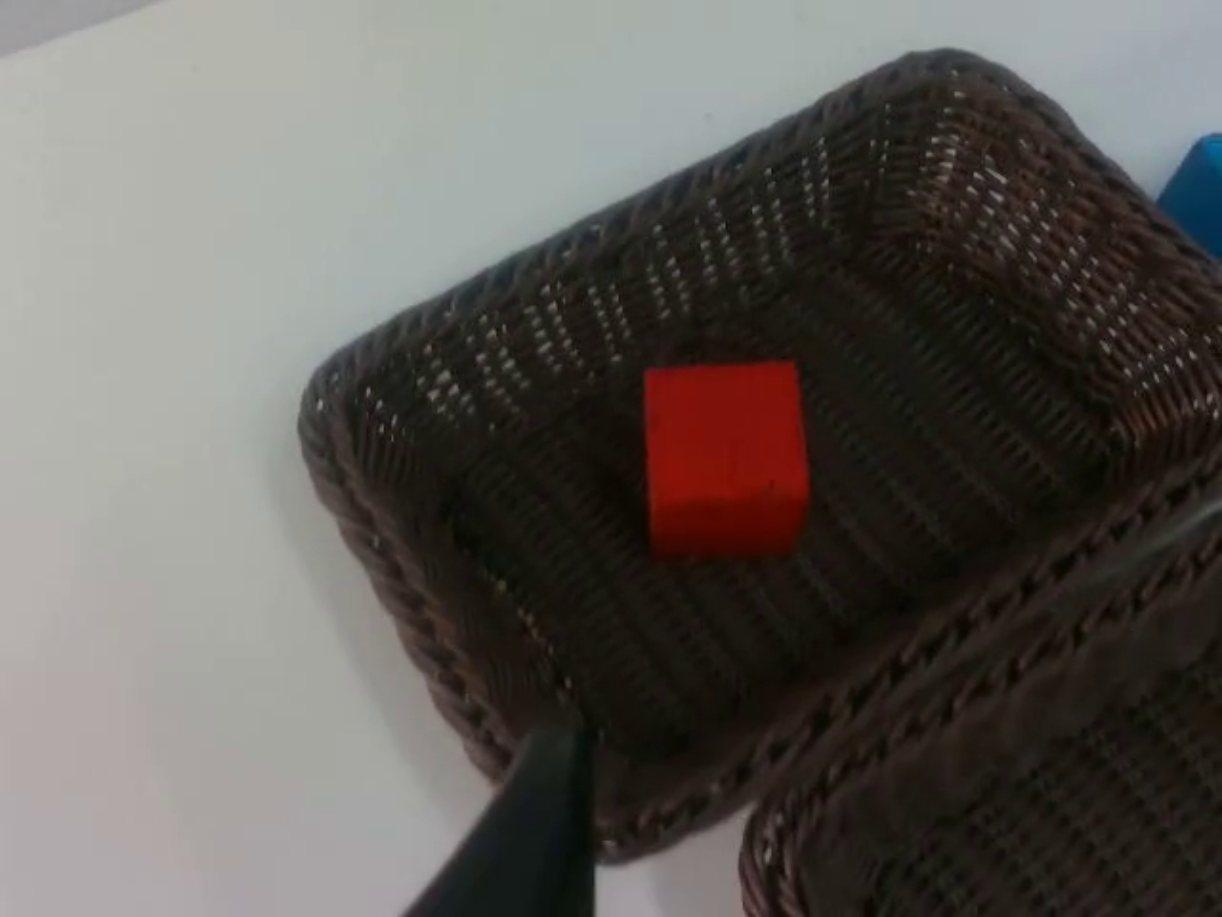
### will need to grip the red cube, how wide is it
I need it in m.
~0.05m

